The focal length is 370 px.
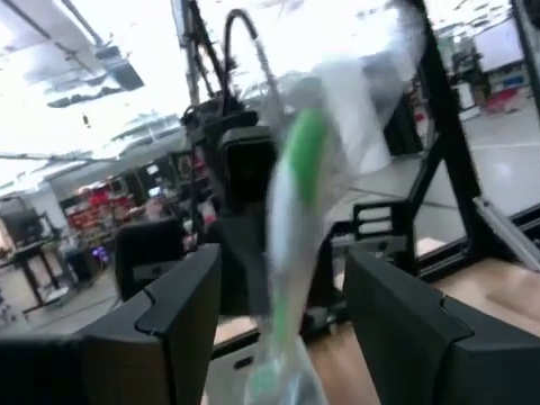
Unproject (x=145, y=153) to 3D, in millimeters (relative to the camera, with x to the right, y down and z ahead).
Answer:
(-1538, -603, 4427)

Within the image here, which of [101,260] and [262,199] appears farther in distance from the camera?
[101,260]

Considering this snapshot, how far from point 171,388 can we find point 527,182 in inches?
138.83

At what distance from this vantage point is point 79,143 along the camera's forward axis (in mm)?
4259

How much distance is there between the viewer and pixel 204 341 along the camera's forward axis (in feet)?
0.30

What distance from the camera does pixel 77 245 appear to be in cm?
443.3

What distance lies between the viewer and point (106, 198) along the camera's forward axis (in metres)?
4.42

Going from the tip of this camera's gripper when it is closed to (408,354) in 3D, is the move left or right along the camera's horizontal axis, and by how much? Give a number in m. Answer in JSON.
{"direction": "right", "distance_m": 0.022}

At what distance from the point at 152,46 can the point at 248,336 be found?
4219mm

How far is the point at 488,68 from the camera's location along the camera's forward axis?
3983 millimetres

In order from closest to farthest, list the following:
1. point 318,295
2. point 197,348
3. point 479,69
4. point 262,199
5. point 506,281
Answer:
point 197,348, point 318,295, point 262,199, point 506,281, point 479,69

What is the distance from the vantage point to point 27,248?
4.26 m

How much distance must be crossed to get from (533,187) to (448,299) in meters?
3.39

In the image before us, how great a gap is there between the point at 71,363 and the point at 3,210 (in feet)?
17.12

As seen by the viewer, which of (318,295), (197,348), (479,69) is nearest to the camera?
(197,348)

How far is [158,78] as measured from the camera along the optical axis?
4.30 metres

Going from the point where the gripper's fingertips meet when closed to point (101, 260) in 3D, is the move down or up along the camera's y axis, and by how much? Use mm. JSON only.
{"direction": "down", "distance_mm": 724}

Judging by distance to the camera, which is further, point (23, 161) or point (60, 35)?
point (23, 161)

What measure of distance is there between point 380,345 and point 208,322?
4.2cm

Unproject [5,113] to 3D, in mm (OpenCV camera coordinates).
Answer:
(-3022, -1020, 3977)

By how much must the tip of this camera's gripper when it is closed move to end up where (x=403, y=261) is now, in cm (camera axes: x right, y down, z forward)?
(8.0, 1.8, 12.7)

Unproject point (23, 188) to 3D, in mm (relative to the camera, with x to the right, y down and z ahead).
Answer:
(-2974, -169, 4210)

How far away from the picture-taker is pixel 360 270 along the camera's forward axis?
0.09m

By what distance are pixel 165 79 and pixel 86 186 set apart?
5.345 feet

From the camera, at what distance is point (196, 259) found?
9.5cm

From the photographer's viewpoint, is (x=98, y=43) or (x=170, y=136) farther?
(x=170, y=136)

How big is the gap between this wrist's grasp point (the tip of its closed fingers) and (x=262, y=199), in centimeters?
13.7
